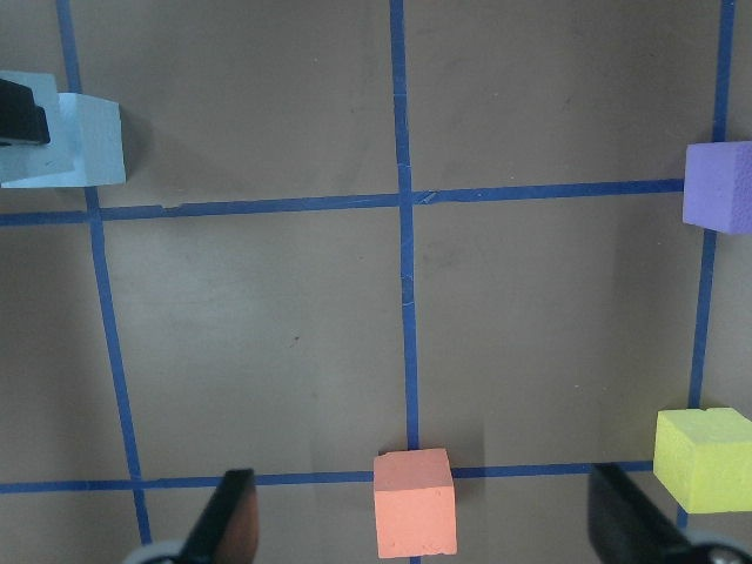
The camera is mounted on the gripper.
The Euclidean distance from the gripper fingertips to the block near (414, 487) is 10.6 inches.
